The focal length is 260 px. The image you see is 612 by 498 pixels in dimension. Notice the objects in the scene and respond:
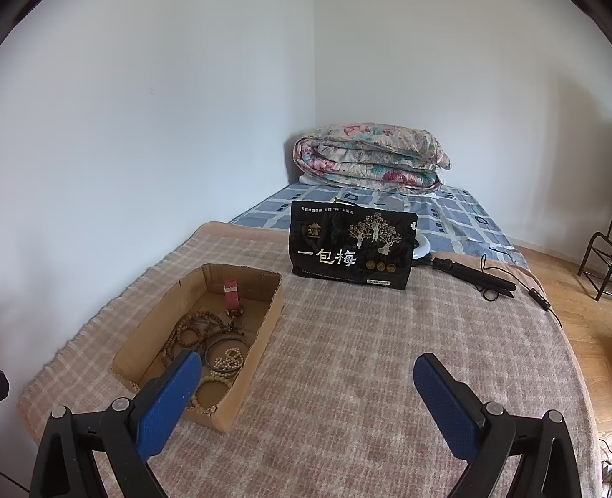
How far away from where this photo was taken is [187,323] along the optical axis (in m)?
0.383

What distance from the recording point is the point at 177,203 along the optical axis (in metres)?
0.626

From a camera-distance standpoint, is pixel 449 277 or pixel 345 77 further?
pixel 345 77

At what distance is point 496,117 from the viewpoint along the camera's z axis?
1.124m

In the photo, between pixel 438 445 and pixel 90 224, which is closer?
pixel 438 445

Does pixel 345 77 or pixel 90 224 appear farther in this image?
pixel 345 77

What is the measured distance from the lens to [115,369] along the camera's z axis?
9.10 inches

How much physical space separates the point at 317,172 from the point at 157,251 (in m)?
0.849

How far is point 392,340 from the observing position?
356 mm

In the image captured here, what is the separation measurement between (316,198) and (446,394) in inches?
40.51

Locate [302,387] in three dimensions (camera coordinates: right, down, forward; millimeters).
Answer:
(-4, 173, 289)

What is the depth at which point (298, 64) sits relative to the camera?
1146 mm

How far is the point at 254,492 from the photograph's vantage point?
0.167m

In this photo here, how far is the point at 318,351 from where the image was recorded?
1.128ft

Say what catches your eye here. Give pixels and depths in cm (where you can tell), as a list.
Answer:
- pale bead bracelet (213, 389)
- pink-strapped watch (232, 297): 37.1 cm
- shallow cardboard box (272, 316): 35.7 cm
- black snack bag (353, 249): 47.6 cm
- folded floral quilt (370, 161): 114.0 cm
- small pearl bracelet (230, 358)

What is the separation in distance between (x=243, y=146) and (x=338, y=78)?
966mm

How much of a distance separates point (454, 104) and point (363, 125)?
716mm

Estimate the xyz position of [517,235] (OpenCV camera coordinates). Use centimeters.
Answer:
(152.0, -14.4, 138.9)
